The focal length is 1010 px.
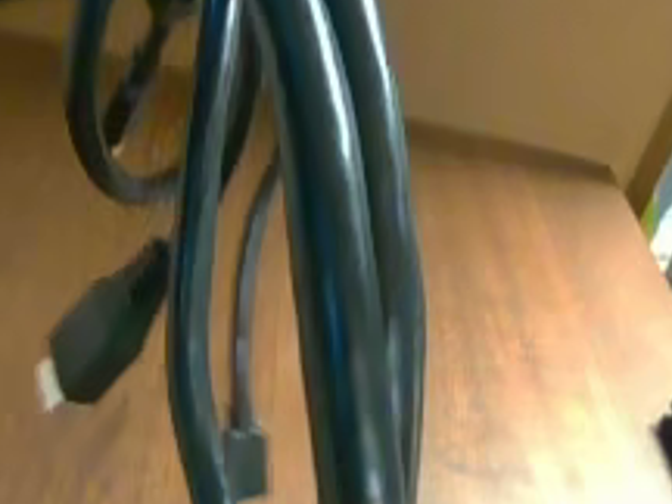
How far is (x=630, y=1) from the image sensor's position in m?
0.838

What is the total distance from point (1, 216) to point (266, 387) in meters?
0.208

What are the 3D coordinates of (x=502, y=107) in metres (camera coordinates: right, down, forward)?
(0.149, -0.130, 0.895)

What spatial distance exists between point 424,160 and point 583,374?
10.46 inches

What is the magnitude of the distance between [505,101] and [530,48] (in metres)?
0.053

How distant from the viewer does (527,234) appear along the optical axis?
0.778m

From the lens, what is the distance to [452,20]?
0.850 metres

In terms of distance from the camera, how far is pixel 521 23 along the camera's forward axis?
850 millimetres

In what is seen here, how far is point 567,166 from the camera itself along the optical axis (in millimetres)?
899

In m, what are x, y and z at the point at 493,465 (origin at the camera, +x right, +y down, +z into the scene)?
(0.087, 0.117, 0.556)

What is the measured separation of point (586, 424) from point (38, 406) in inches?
12.33

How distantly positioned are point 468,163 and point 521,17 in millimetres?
132

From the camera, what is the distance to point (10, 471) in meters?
0.478

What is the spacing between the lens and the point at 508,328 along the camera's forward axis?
2.191 feet

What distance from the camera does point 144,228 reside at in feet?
2.177

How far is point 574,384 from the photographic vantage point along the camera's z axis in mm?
636

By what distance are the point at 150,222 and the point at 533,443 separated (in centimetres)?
28.2

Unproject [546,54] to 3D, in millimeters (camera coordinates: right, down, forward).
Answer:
(183, -172, 866)
